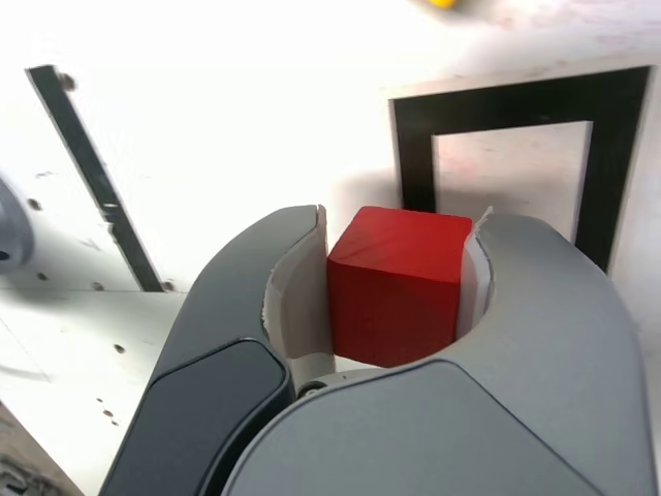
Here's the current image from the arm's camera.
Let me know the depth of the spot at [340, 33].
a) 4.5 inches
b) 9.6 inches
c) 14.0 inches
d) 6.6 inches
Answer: d) 6.6 inches
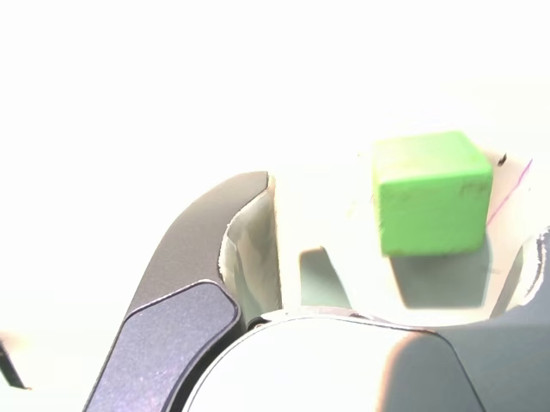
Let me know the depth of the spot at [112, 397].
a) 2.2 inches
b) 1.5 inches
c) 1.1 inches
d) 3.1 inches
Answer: a) 2.2 inches
